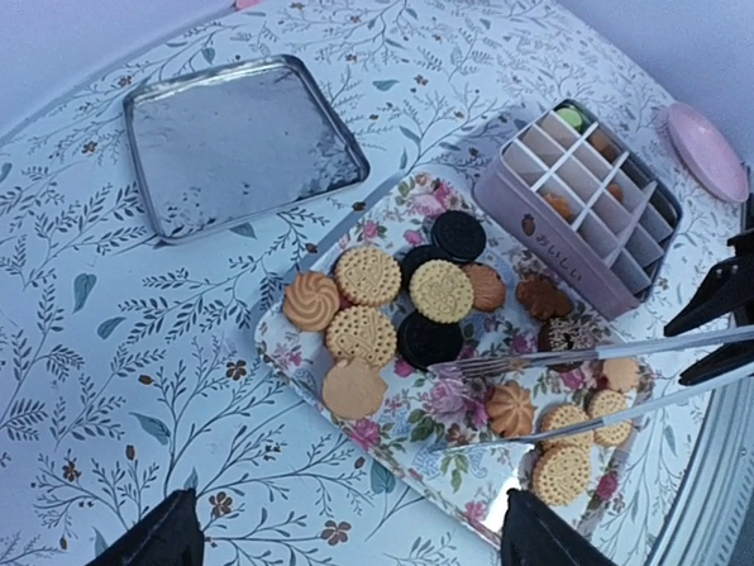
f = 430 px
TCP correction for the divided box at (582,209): Right: 7.9 inches, up: 0.5 inches.
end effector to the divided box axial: 10.7 inches.
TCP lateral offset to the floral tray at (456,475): Right: 2.8 inches.
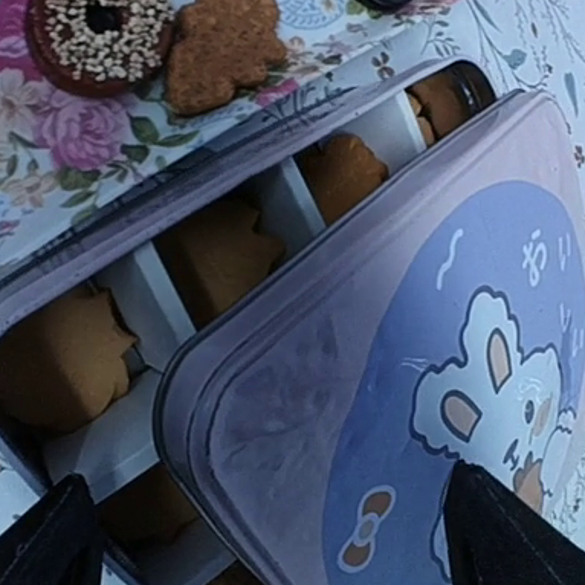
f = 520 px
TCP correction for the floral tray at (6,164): Left: 3.0 inches, up: 1.9 inches.
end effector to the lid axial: 1.2 inches.
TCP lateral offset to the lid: Right: 1.4 inches.
